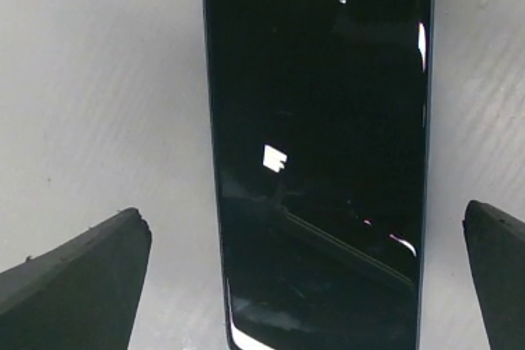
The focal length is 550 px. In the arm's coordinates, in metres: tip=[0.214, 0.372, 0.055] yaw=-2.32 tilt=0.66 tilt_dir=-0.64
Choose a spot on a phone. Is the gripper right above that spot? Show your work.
Phone: at (319, 46)
Spot straight below the gripper: (316, 179)
Error right in the picture ≈ 0.002 m
Error up in the picture ≈ 0.044 m
Picture right, in the arm's axes = (cos(yaw), sin(yaw)) = (cos(-2.32), sin(-2.32)) = (-0.681, -0.732)
Picture up, in the arm's axes = (-sin(yaw), cos(yaw)) = (0.732, -0.681)
Move = error right × picture right + error up × picture up = 0.002 × (-0.681, -0.732) + 0.044 × (0.732, -0.681) = (0.031, -0.031) m
New position = tip + move = (0.214, 0.372) + (0.031, -0.031) = (0.245, 0.341) m
Distance to move = √(0.031² + (-0.031)²) = 0.044 m
Lined up (within 0.02 m)? 0.044 ≥ 0.02, so no
